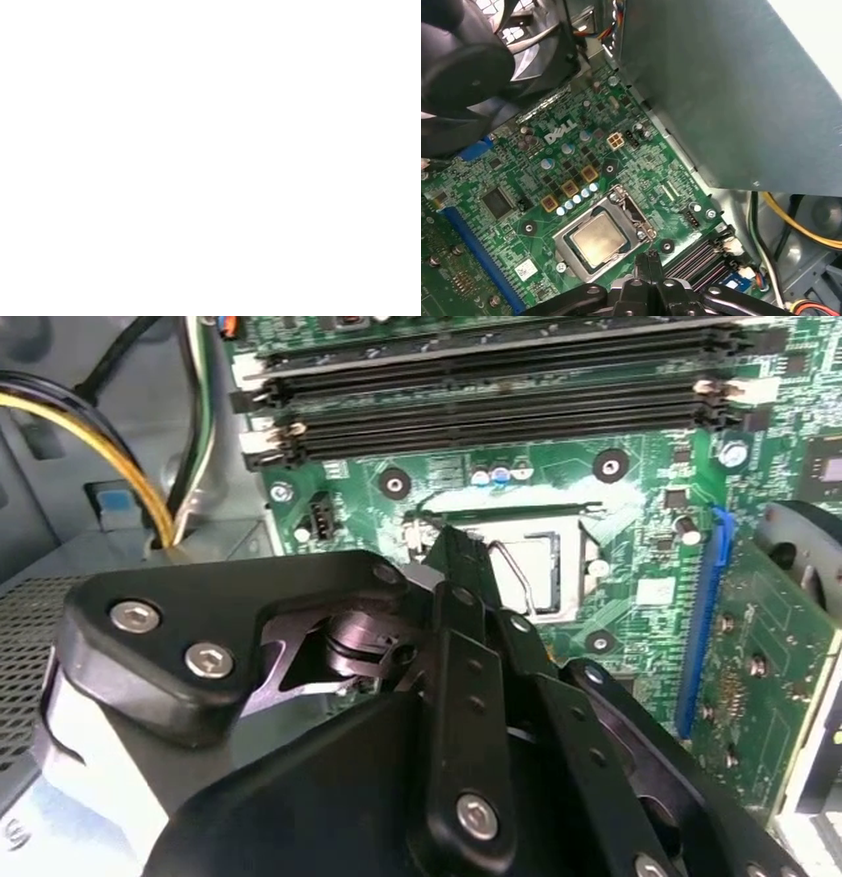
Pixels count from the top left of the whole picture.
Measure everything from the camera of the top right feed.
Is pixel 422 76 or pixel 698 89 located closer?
pixel 422 76

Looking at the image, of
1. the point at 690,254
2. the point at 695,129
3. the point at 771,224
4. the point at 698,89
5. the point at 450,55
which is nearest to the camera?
the point at 450,55

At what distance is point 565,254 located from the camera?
0.196 m

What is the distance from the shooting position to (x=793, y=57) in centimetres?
7.7

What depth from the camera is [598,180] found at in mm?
205

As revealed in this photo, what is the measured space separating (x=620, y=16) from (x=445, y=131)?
115 mm

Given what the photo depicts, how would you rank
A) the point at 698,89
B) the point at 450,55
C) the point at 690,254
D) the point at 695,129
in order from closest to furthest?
1. the point at 450,55
2. the point at 698,89
3. the point at 695,129
4. the point at 690,254

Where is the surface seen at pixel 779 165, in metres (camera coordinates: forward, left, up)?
(0.116, -0.066, -0.002)

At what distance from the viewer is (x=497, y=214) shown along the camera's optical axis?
19.5 cm

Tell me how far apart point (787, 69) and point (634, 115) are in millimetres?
139

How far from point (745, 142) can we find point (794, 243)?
153 millimetres

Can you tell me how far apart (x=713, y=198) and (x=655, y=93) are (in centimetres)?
10.2

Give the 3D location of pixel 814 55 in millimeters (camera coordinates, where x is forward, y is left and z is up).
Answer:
(72, -51, 30)

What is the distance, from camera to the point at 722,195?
223mm

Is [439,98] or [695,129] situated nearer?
[439,98]

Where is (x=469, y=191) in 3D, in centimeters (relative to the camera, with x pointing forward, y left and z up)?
(19.6, 12.3, -2.3)

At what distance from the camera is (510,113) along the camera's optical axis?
152 mm

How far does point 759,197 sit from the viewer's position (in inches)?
8.87

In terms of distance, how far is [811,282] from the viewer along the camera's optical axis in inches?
8.62

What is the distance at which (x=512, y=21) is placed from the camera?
0.426 feet

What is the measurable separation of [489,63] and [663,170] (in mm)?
144

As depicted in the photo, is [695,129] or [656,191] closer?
[695,129]

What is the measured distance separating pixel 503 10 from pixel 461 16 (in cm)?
1.5
